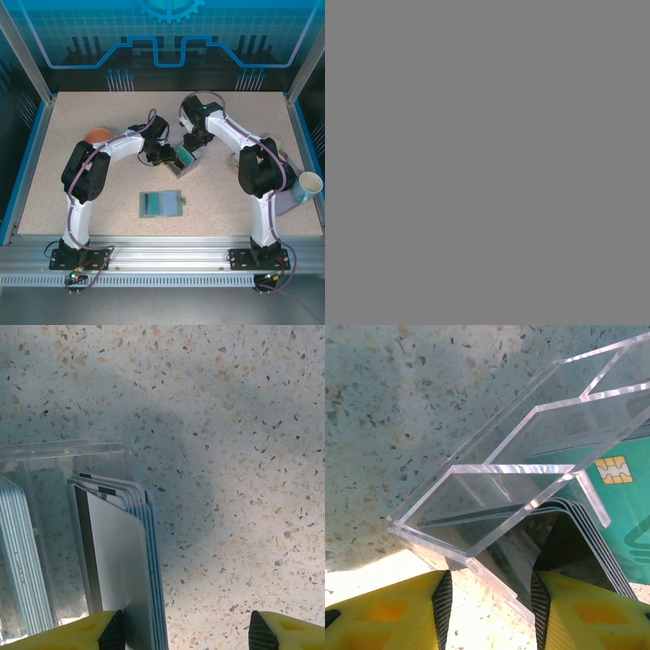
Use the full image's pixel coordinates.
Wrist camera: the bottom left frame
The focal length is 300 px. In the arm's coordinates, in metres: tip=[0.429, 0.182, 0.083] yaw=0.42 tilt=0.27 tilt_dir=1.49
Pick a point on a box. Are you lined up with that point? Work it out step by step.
Box: at (28, 452)
Spot straight below the gripper: (170, 548)
Error right in the picture ≈ -0.067 m
Error up in the picture ≈ 0.052 m
Picture right, in the arm's axes = (cos(yaw), sin(yaw)) = (cos(0.42), sin(0.42)) = (0.913, 0.408)
Picture up, in the arm's axes = (-sin(yaw), cos(yaw)) = (-0.408, 0.913)
Move = error right × picture right + error up × picture up = -0.067 × (0.913, 0.408) + 0.052 × (-0.408, 0.913) = (-0.082, 0.020) m
New position = tip + move = (0.429, 0.182) + (-0.082, 0.020) = (0.347, 0.202) m
Length of the move = √((-0.082)² + 0.020²) = 0.084 m
Lined up (within 0.02 m)? 0.084 ≥ 0.02, so no
